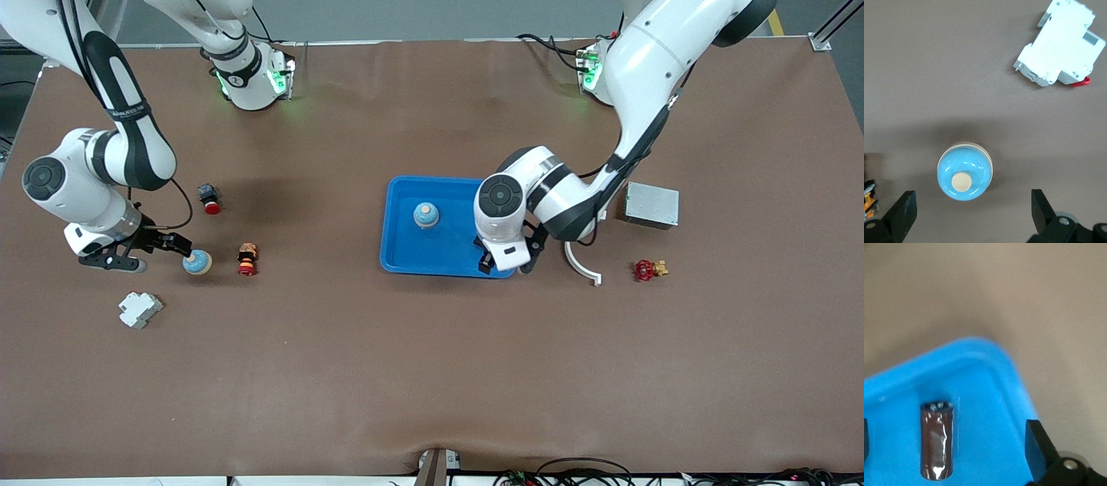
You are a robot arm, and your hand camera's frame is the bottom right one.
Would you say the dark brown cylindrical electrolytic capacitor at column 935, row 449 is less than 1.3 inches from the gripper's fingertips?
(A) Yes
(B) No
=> B
